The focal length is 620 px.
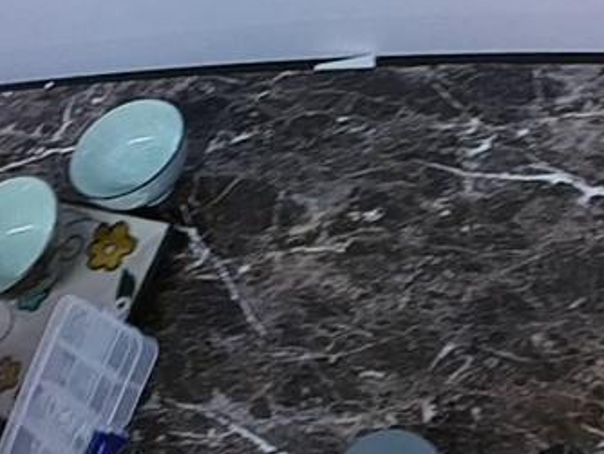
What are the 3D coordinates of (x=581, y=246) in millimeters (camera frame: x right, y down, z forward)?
(202, 17, 420)

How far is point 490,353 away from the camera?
0.398 m

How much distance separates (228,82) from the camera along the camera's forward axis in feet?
2.041

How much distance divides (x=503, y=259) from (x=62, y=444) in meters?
0.316

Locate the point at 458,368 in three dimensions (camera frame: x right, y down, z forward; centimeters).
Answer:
(10.3, 9.5, 39.9)

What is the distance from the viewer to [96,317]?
30.9 cm

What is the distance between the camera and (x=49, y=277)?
49.3 centimetres

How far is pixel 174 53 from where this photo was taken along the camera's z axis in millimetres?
669

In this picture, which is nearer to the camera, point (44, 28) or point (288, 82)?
point (288, 82)

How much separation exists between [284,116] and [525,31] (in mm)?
244

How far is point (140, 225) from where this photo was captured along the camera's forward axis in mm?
520

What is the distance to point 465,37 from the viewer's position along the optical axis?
565mm

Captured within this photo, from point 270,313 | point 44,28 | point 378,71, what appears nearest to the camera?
point 270,313

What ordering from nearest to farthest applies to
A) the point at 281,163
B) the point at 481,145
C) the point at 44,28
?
the point at 481,145, the point at 281,163, the point at 44,28

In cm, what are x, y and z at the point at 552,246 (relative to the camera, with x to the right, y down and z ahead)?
(18.2, 1.7, 42.7)

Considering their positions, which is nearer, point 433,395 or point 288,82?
point 433,395

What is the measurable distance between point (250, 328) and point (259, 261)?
58mm

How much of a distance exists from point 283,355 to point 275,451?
0.071 meters

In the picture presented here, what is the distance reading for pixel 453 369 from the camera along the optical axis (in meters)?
0.400

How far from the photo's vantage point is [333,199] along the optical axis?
0.504m

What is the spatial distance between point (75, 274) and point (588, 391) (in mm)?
417

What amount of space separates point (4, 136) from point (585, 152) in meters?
0.628
